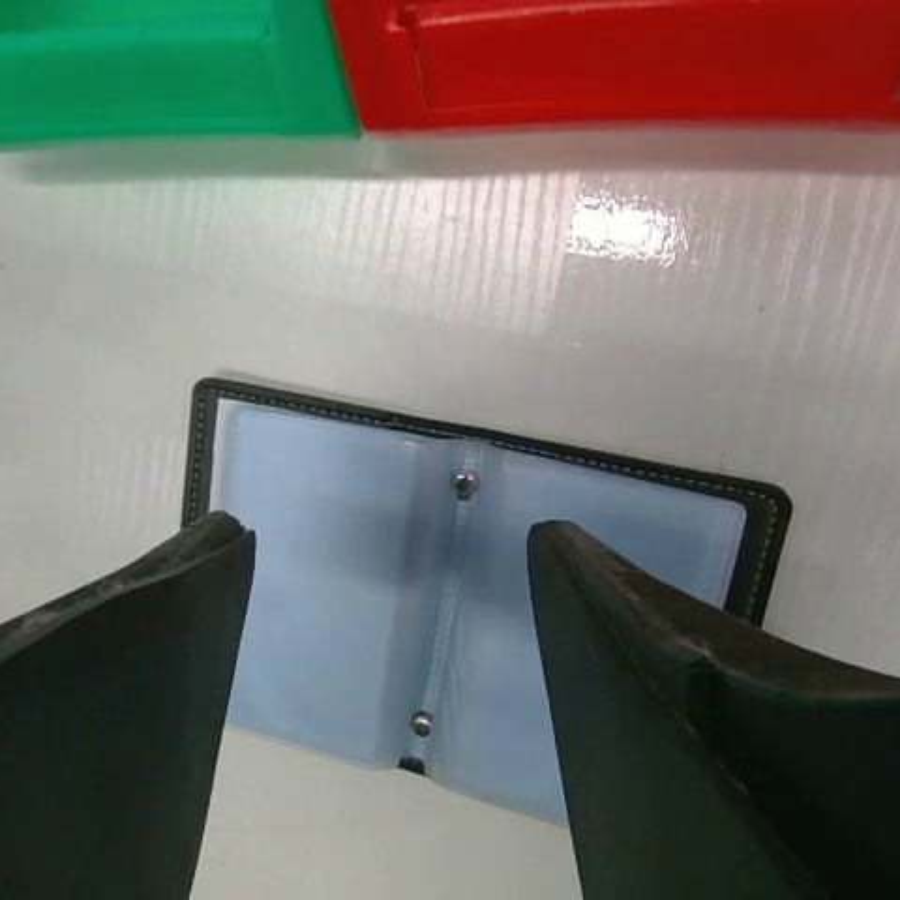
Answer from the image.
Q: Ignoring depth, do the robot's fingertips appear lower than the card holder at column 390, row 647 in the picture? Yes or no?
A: No.
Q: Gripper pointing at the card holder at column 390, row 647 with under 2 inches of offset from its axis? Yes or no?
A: No.
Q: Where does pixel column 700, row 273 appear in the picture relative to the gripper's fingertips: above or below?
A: In the picture, pixel column 700, row 273 is above the gripper's fingertips.
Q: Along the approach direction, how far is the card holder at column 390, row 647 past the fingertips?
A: Around 0.3 inches to go.
